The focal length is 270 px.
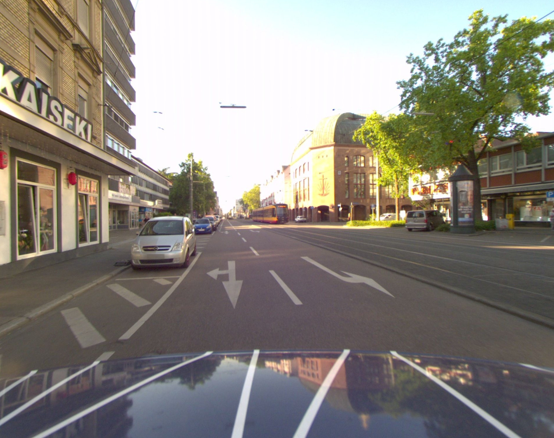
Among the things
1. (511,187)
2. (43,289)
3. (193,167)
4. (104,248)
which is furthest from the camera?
(193,167)

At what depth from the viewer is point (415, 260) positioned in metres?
9.18

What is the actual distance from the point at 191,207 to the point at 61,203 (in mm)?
43880

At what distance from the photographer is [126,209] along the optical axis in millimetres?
27947

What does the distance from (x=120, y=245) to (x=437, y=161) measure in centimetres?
2905

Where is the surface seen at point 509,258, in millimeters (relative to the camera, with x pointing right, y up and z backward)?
(7858, -1328, -9754)

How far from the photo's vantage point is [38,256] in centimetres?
758

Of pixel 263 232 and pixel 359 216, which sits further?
pixel 359 216

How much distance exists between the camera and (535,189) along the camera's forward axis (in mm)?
25498

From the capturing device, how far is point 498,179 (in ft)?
92.5

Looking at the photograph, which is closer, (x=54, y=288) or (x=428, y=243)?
(x=54, y=288)

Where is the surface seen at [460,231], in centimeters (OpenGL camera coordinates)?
(1374, -93, -2129)

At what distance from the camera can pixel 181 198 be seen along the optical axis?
55.6 meters

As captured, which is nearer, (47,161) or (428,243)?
(47,161)

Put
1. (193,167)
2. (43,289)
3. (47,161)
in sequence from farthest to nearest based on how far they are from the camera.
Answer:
(193,167) → (47,161) → (43,289)

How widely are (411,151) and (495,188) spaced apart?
30.6 ft

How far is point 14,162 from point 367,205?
57.6 meters

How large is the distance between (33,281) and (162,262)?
3.24 m

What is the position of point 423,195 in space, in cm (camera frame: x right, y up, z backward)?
(1950, 320, -3760)

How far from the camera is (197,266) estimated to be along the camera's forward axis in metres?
8.98

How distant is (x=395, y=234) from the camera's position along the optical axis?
22763 mm

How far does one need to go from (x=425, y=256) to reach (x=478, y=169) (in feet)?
87.3

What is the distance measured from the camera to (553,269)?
7784mm
